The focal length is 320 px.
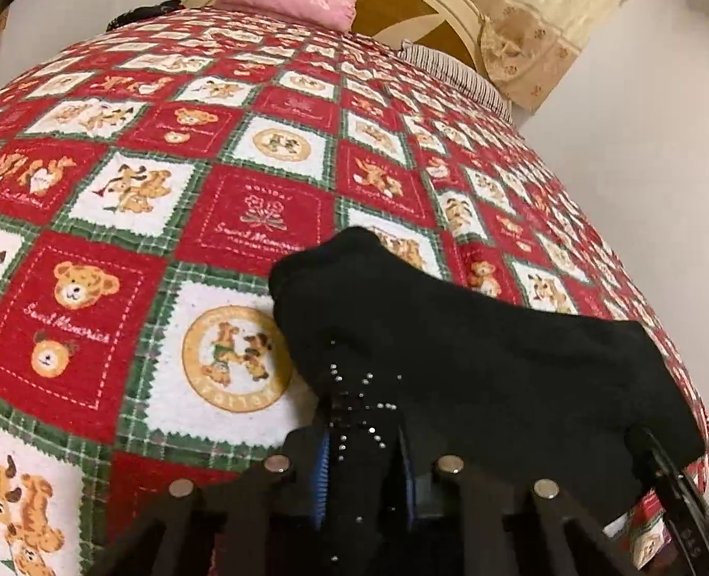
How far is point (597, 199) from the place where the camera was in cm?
132.8

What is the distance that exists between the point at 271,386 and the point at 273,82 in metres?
0.36

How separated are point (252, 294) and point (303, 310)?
3.9 centimetres

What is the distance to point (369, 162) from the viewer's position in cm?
29.0

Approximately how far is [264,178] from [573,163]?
2.05 metres

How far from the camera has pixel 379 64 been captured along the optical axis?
0.75m

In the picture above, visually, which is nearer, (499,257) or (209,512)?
(209,512)

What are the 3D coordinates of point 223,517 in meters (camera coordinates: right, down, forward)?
(-0.032, 0.054, 0.057)

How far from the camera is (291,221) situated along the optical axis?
0.20 m

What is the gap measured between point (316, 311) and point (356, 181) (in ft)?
0.54

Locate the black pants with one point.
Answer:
(477, 363)

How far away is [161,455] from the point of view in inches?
3.55

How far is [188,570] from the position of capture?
1.55 inches

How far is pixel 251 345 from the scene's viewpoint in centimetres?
13.6

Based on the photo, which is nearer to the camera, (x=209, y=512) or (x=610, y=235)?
(x=209, y=512)

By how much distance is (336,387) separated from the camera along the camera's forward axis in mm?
110

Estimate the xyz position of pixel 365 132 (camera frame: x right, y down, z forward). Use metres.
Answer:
(0.011, -0.175, 0.328)

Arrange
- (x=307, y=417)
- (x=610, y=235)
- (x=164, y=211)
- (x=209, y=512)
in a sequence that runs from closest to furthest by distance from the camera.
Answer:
(x=209, y=512), (x=307, y=417), (x=164, y=211), (x=610, y=235)
